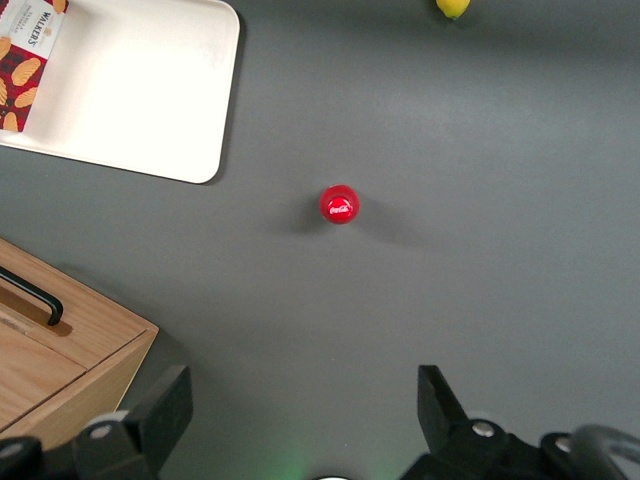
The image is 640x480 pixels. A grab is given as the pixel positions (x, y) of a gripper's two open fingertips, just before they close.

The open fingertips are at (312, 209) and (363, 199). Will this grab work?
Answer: Yes

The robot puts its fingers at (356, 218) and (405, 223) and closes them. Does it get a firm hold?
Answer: No

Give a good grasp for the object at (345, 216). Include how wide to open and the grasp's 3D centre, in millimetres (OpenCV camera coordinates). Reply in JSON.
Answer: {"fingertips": [[312, 212], [363, 196]], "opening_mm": 63, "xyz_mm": [16, -43, 461]}

